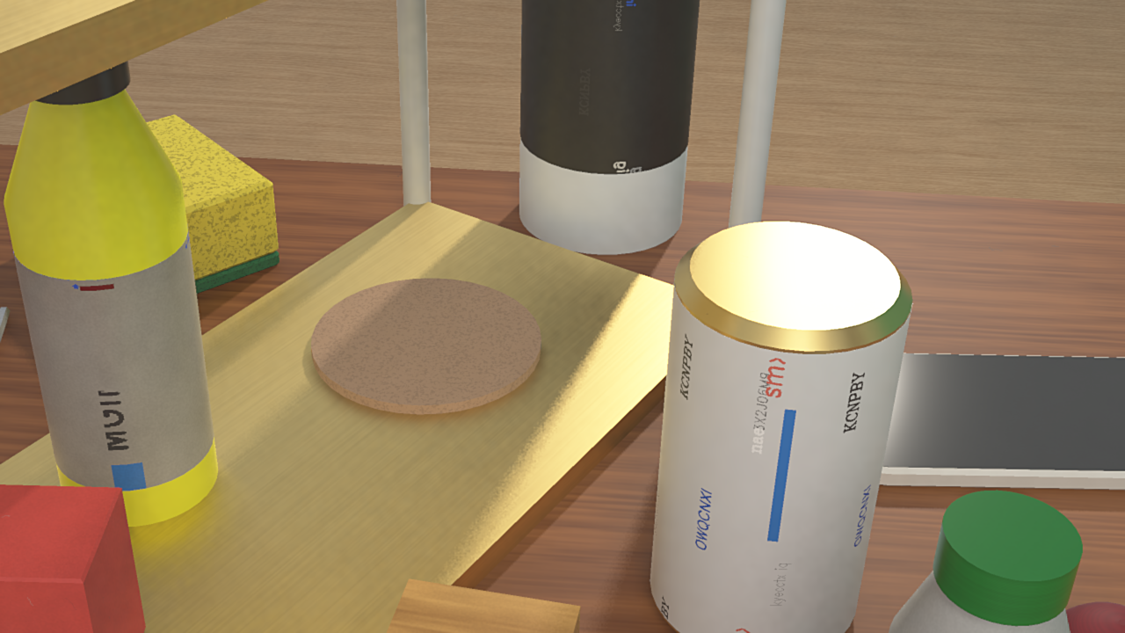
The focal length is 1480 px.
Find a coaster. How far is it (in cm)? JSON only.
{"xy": [426, 345], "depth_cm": 56.6}
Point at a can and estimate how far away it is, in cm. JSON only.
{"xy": [774, 428], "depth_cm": 39.9}
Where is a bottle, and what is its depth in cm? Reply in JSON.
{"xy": [112, 299], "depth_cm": 43.4}
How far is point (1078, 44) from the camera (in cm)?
283.8
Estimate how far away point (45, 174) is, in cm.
41.9
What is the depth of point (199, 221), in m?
0.60
